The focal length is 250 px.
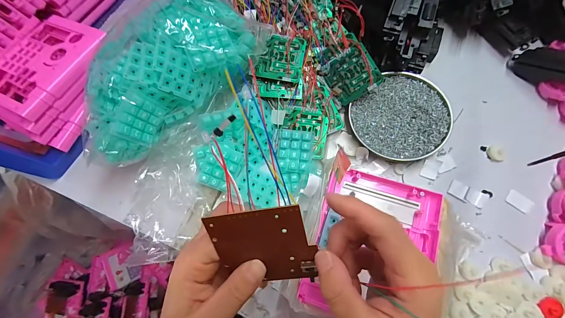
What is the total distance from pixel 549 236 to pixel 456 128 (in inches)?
6.50

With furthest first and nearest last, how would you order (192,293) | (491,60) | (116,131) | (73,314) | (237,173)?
(73,314), (491,60), (237,173), (116,131), (192,293)

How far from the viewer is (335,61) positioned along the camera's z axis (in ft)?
1.25

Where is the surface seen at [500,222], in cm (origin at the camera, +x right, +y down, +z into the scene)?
(27.8, 8.1, 32.4)

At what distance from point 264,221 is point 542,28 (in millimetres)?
504

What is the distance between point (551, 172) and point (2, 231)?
137.0 cm

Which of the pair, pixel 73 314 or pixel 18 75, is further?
pixel 73 314

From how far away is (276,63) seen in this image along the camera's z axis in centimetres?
37.1

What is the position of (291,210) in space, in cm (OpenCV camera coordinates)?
(0.6, 3.3, 16.5)

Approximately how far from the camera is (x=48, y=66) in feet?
1.19

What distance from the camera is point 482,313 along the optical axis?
0.950 feet

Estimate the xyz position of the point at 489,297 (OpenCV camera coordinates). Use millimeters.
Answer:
(239, 160, 294)

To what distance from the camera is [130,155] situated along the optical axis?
0.32m

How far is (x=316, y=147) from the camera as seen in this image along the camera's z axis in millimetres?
358

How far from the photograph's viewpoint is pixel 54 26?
0.41 meters

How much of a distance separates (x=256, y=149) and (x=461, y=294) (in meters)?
0.31

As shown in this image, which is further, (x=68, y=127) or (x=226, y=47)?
(x=68, y=127)

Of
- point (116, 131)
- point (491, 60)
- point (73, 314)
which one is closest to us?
point (116, 131)

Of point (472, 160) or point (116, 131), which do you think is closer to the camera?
point (116, 131)

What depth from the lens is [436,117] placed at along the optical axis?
0.35 m

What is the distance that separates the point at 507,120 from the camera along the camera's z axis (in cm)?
36.3

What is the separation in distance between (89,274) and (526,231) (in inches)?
46.93

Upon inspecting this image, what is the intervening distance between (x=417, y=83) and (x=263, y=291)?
36.2 centimetres
